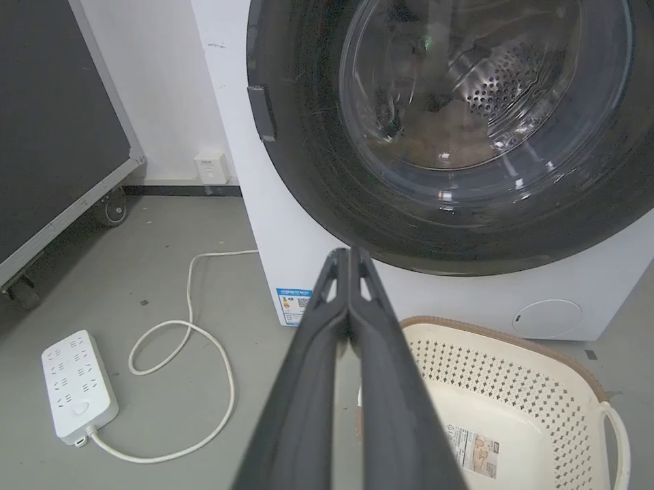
Input: What's nearer the camera in this picture, point <424, 278> or point <200, 284>? Tell me briefly.
Output: Going with point <424, 278>.
Input: Tell me which of point <35, 113> and point <481, 46> is more distant from the lens. Tell me briefly.
Output: Farther: point <35, 113>
Input: Which sits further from the lens, point <76, 286> or point <567, 158>? Tell me briefly.
Output: point <76, 286>
